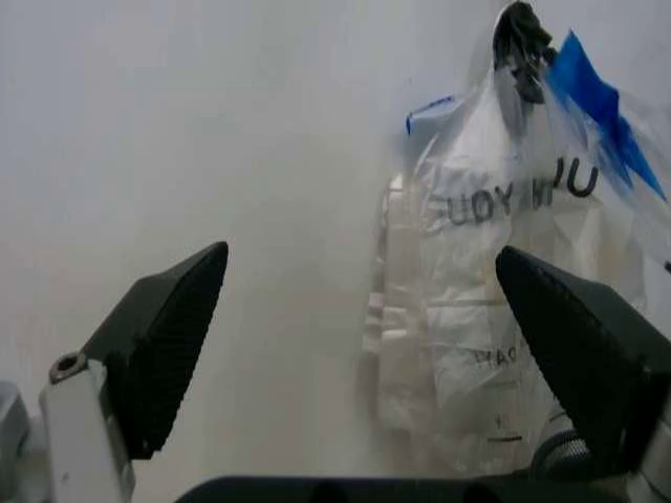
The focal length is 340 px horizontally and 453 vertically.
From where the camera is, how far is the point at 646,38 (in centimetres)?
49.3

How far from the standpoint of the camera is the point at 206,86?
15.01 inches

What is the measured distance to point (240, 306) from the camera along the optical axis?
0.443m

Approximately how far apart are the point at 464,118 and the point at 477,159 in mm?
42

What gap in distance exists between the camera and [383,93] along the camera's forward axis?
426 millimetres

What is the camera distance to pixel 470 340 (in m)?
0.423

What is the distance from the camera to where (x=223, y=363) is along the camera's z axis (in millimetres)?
454

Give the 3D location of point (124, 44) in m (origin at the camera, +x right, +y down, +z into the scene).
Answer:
(-0.225, -0.167, 0.356)

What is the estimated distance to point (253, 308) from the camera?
0.447 metres

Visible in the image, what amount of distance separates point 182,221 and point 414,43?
1.081 ft

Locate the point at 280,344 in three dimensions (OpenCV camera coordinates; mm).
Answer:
(-75, 94, 467)

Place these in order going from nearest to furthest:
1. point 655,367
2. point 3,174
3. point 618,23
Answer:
point 655,367 → point 3,174 → point 618,23

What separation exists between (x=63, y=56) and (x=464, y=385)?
53.2cm

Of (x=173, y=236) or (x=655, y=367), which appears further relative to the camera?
(x=173, y=236)

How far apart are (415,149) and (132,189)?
340 mm

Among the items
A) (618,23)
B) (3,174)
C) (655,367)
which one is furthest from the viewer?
(618,23)

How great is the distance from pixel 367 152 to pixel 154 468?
1.421 feet

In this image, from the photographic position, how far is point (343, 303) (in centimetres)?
47.4

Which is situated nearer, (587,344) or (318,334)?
(587,344)

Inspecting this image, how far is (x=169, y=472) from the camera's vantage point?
18.47 inches

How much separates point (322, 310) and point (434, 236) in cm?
16.7

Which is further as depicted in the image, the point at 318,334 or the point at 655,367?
the point at 318,334

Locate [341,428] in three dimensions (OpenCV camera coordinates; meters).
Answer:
(0.010, 0.200, 0.516)
